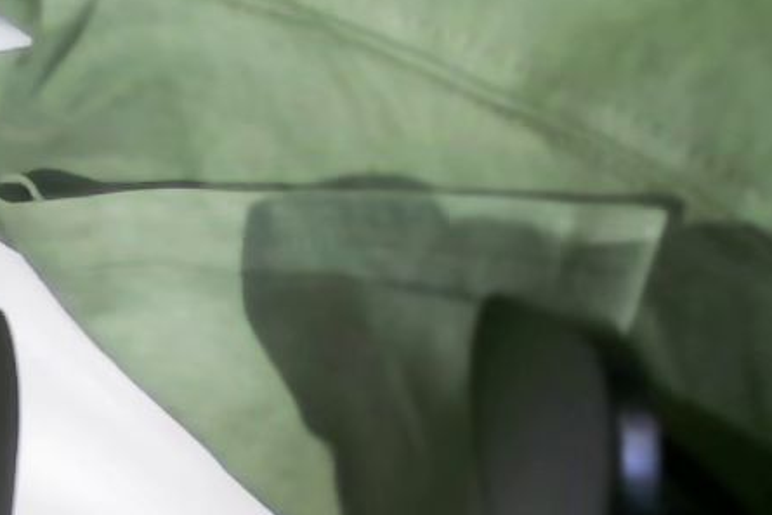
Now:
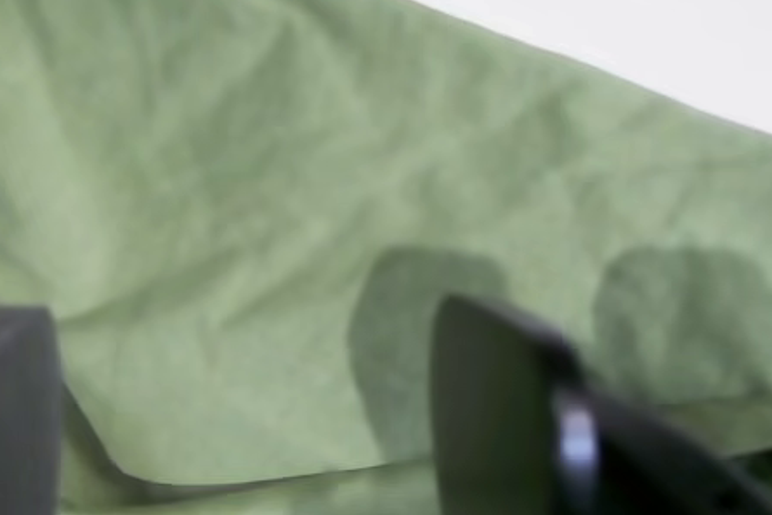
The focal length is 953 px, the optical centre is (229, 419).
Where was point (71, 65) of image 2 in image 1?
out of view
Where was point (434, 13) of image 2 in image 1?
out of view
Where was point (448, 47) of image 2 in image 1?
out of view
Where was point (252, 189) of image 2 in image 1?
out of view
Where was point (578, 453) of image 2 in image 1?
on the gripper
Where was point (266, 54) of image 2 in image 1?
out of view
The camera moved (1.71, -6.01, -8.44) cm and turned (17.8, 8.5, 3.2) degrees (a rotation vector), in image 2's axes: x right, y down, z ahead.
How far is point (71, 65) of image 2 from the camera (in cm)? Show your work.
Same point in image 1: out of view, so can't triangulate
Depth ≈ 26.8 cm
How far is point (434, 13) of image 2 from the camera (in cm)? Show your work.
Same point in image 1: out of view, so can't triangulate
Depth ≈ 23.6 cm
